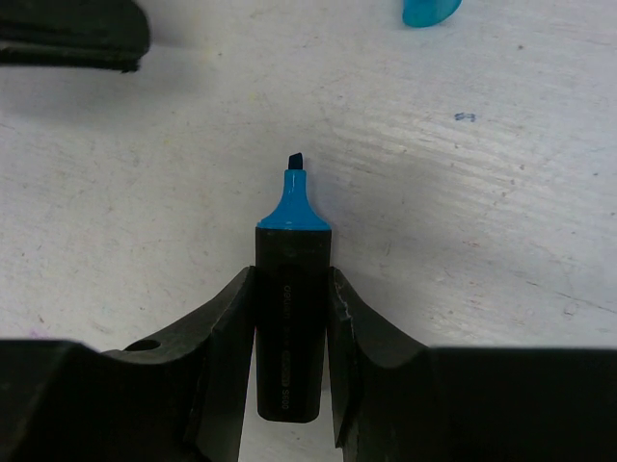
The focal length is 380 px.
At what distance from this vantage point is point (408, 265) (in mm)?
143

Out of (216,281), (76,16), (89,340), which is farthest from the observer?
(89,340)

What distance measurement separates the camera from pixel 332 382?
128 millimetres

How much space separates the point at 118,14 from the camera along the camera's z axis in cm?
11.0

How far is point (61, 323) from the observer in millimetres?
188

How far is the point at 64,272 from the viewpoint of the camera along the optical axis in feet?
0.601

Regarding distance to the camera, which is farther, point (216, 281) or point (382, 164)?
point (216, 281)

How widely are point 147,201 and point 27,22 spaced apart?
0.259 ft

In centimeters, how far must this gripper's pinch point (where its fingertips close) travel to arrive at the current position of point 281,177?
4.0

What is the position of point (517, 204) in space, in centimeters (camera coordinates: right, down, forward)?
(7.3, -1.1, 13.1)

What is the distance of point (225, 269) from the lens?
0.531 ft

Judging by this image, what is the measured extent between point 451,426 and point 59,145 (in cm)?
20.1

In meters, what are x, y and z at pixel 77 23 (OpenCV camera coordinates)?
(-0.065, -0.060, 0.106)

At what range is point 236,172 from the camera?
0.155 m

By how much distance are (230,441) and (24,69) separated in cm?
18.9

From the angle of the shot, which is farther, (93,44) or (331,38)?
(331,38)

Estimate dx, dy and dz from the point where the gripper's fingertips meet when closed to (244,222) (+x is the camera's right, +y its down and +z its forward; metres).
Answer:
(-0.020, -0.022, 0.008)

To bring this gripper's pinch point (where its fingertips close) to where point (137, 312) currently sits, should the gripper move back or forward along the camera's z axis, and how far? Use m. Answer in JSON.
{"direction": "forward", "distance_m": 0.026}

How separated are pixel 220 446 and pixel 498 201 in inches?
4.58

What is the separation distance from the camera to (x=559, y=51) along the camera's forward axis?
123 millimetres

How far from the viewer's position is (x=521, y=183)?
5.13 inches

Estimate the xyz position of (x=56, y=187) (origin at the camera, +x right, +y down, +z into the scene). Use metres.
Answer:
(-0.120, -0.024, 0.178)

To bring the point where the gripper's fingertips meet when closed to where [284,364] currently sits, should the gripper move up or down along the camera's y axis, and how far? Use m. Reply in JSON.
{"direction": "down", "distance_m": 0.030}

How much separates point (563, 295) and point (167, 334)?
0.130 metres

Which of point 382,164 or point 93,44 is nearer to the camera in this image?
point 93,44

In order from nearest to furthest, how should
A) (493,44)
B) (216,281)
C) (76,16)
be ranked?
1. (76,16)
2. (493,44)
3. (216,281)

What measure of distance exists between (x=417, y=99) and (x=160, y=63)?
0.350ft
